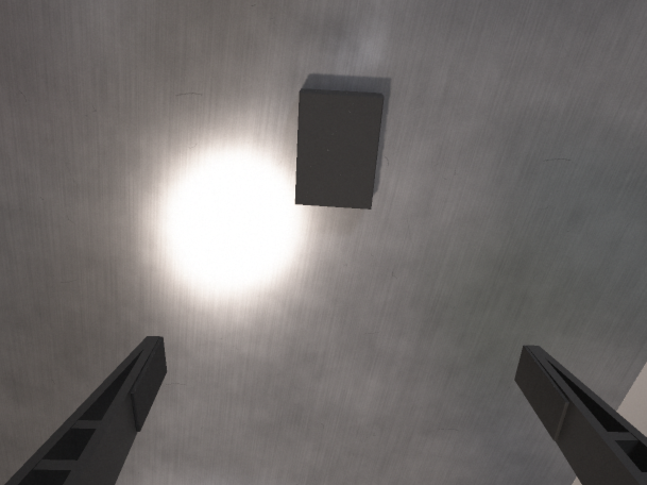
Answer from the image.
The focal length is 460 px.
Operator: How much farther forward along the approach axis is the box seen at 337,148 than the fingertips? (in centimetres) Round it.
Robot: about 21 centimetres
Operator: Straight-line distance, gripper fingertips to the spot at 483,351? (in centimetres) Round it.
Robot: about 31 centimetres
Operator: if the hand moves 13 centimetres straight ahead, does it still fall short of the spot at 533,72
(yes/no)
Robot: yes
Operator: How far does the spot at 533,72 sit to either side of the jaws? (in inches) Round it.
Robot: right 5 inches
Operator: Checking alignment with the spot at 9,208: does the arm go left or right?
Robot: left
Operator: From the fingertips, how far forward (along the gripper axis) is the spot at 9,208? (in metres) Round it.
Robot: about 0.25 metres
